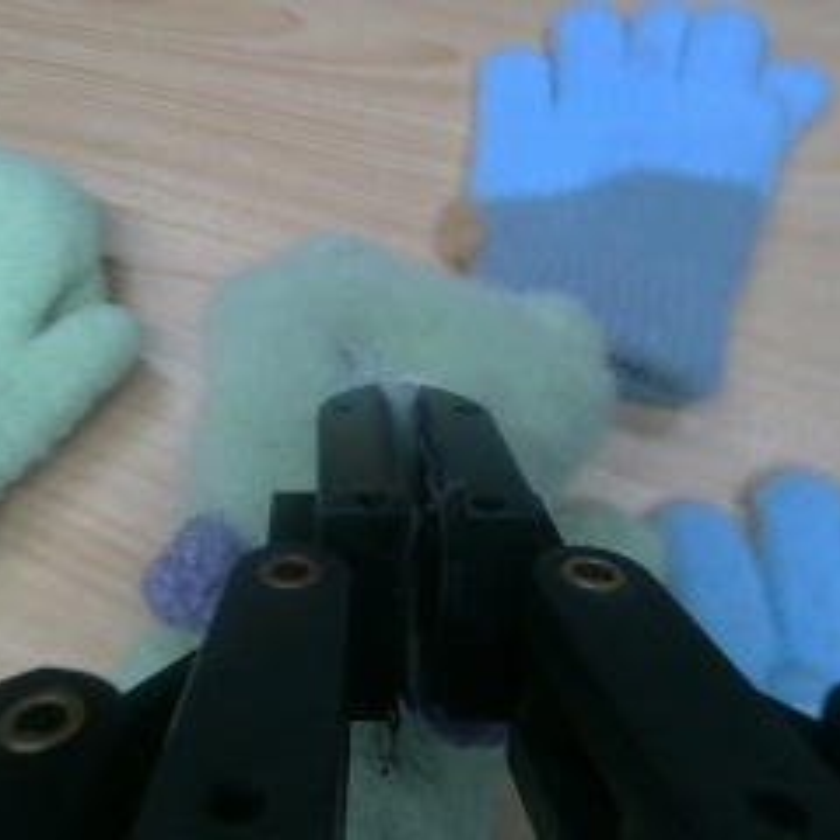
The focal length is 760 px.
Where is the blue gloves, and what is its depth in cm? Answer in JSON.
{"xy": [631, 194], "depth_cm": 17.9}
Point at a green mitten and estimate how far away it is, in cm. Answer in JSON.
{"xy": [404, 351], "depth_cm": 12.6}
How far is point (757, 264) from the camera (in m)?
0.185
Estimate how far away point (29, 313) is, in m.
0.167
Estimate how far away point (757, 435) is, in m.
0.167
